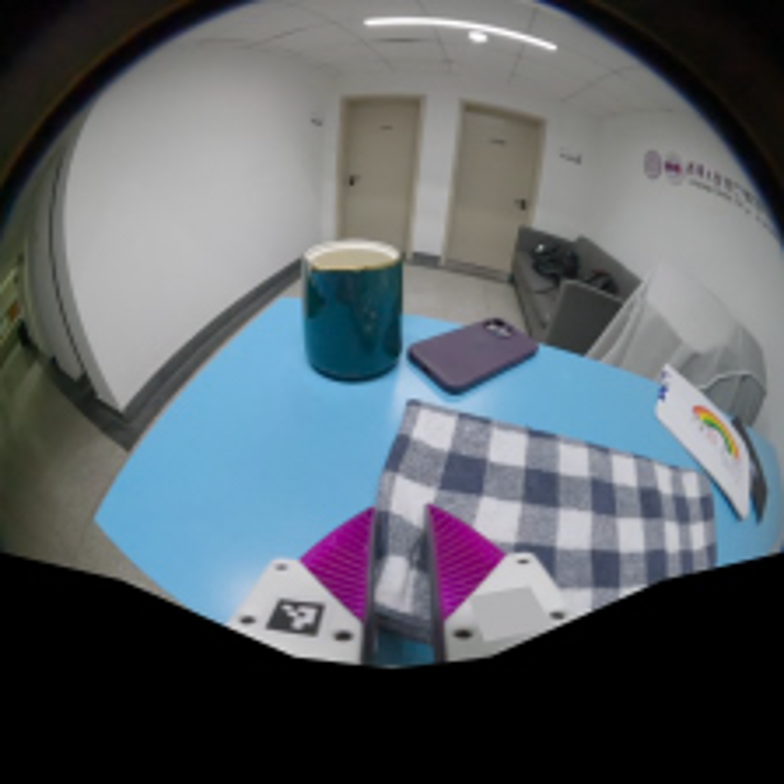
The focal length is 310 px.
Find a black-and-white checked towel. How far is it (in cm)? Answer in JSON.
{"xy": [607, 526], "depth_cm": 17.5}
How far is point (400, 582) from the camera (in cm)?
14.9
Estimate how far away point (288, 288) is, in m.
2.618
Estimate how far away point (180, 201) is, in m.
1.220
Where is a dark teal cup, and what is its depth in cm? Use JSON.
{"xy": [351, 288], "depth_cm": 24.4}
